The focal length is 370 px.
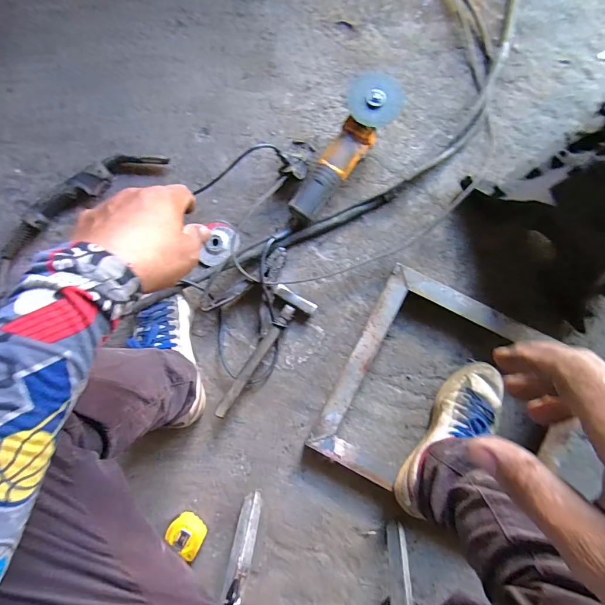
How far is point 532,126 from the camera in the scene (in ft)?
2.451

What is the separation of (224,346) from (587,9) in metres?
1.040

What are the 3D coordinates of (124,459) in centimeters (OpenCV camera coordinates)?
(-31.9, 28.2, 65.8)

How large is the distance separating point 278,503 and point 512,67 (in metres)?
0.993

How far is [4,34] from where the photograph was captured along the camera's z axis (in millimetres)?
785

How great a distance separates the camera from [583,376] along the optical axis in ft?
0.526

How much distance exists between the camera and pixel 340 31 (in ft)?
2.543

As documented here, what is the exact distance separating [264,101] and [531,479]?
0.794 m

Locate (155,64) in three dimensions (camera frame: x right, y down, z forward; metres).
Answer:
(-0.309, -0.502, 0.774)

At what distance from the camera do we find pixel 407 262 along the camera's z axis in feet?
2.356

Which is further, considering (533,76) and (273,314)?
(533,76)

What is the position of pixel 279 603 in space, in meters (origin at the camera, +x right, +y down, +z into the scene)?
(-0.041, 0.536, 0.654)

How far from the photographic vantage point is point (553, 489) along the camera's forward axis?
0.159 metres

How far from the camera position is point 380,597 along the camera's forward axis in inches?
25.39

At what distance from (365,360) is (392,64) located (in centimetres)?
62.0

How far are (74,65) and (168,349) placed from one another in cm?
64.8

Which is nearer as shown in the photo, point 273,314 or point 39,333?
point 39,333

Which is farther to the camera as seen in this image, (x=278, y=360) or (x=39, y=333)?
(x=278, y=360)

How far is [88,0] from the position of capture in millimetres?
792

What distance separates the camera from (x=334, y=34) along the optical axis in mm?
773

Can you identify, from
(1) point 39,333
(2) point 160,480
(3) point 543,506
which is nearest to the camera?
(3) point 543,506

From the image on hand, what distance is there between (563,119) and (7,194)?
3.766 feet

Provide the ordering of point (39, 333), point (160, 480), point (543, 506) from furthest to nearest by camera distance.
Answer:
1. point (160, 480)
2. point (39, 333)
3. point (543, 506)
